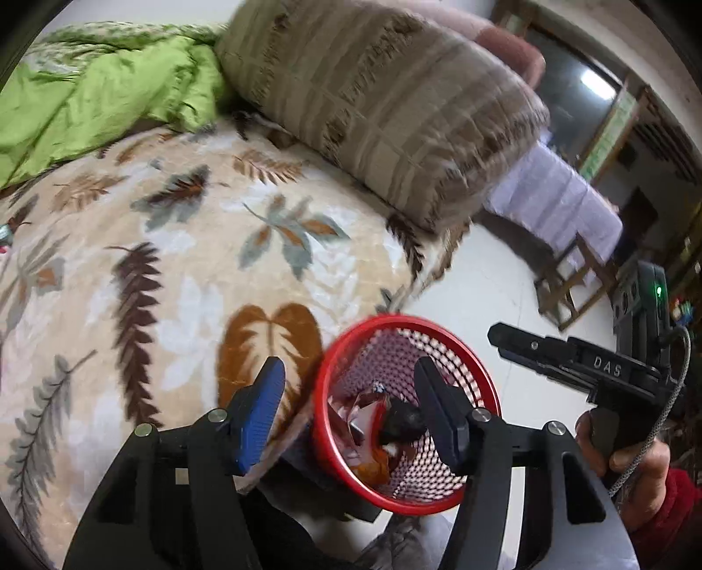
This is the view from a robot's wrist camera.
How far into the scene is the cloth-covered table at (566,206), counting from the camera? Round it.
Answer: 1.26 meters
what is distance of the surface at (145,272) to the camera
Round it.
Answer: 0.22 meters
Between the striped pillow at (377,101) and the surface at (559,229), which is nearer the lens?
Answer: The striped pillow at (377,101)
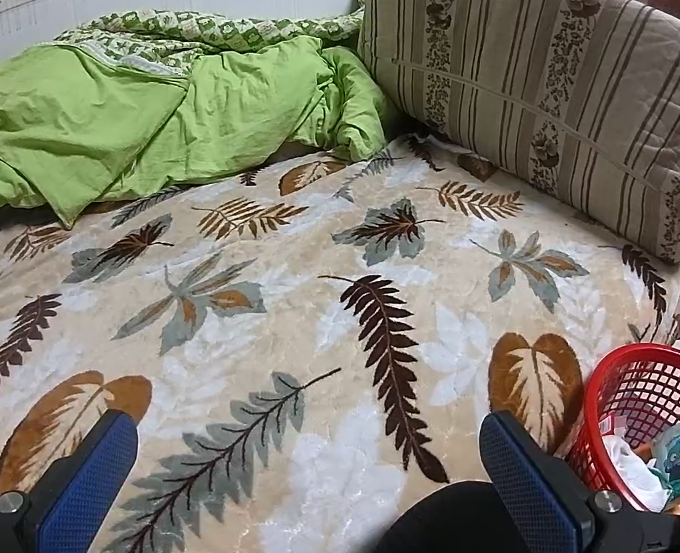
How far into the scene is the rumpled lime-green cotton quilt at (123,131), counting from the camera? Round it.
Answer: 0.60 meters
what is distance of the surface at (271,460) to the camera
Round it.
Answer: 0.25 meters
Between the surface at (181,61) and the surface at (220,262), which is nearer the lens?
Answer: The surface at (220,262)
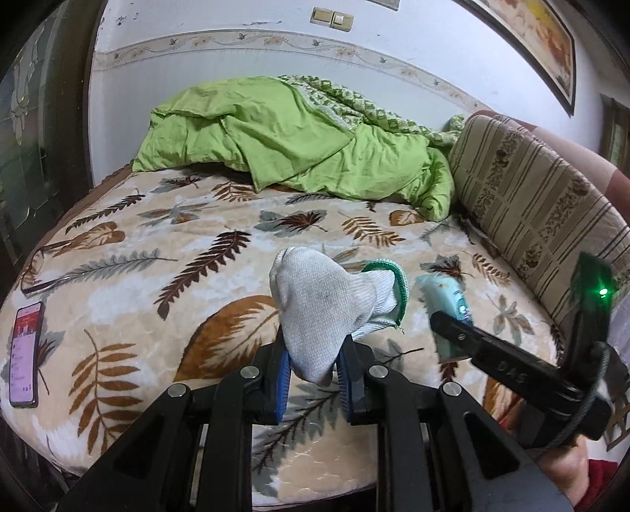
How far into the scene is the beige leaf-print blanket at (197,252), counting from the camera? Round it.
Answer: 0.36 meters
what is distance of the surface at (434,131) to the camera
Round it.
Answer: 0.76 meters
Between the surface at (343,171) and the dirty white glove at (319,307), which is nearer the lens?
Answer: The dirty white glove at (319,307)
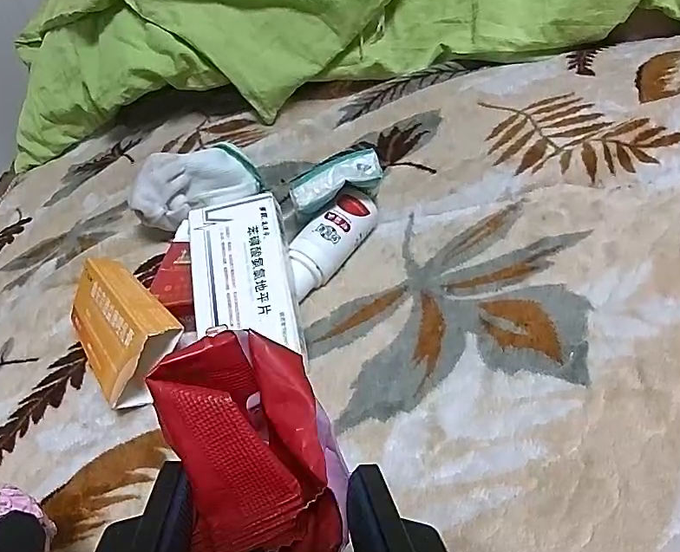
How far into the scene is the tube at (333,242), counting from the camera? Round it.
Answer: 0.30 meters
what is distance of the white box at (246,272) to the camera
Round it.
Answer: 0.27 meters
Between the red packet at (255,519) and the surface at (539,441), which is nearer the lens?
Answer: The red packet at (255,519)
